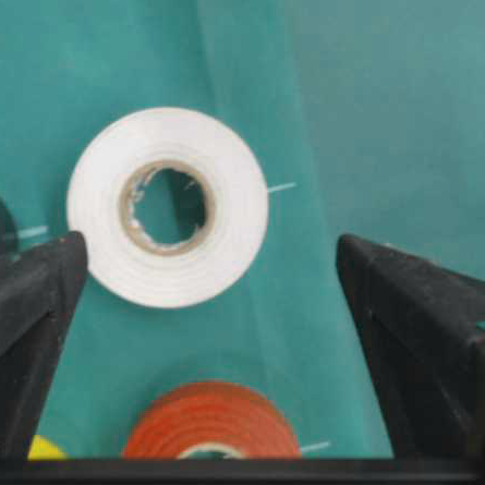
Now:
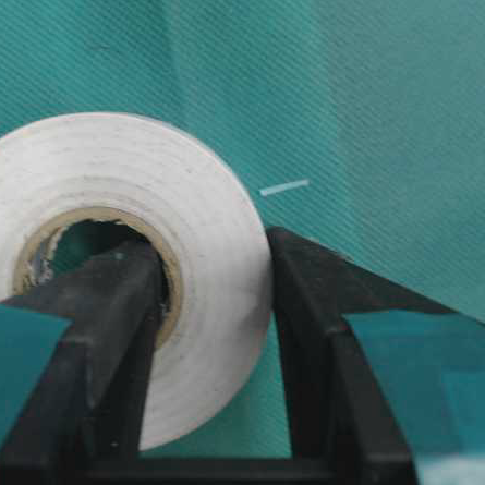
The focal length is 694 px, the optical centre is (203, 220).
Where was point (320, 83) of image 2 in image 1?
[296, 130]
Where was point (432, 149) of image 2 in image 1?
[362, 169]
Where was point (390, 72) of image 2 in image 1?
[336, 124]
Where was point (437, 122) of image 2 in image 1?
[365, 153]
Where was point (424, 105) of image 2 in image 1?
[357, 143]
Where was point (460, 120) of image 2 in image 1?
[378, 152]
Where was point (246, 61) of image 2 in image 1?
[254, 117]
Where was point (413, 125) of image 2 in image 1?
[351, 155]
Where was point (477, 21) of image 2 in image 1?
[385, 96]
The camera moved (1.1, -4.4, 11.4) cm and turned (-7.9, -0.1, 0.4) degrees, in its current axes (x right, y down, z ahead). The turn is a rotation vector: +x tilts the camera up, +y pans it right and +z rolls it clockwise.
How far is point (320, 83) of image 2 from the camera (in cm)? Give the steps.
Same point in image 1: (296, 130)
Lens distortion: small
With the camera's turn undone = (296, 130) rotated by (7.9, 0.1, -0.4) degrees = (299, 30)
Parallax in y = 30 - 83 = -53 px
Pixels from centre = 30 - 220 = -190 px
Depth = (focal length * move down - pixels from centre * move ahead) / parallax = (694 * (-4.4) - (-190) * 11.4) / (-53) = (-3053.6 - (-2166)) / (-53) = -887.6 / (-53) = 16.7 cm
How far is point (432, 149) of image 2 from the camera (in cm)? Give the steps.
Same point in image 1: (362, 169)
Lens distortion: small
With the camera's turn undone = (362, 169) rotated by (7.9, 0.1, -0.4) degrees = (366, 70)
Parallax in y = 70 - 149 = -79 px
Pixels from centre = 70 - 220 = -150 px
Depth = (focal length * move down - pixels from centre * move ahead) / parallax = (694 * (-4.4) - (-150) * 11.4) / (-79) = (-3053.6 - (-1710)) / (-79) = -1343.6 / (-79) = 17.0 cm
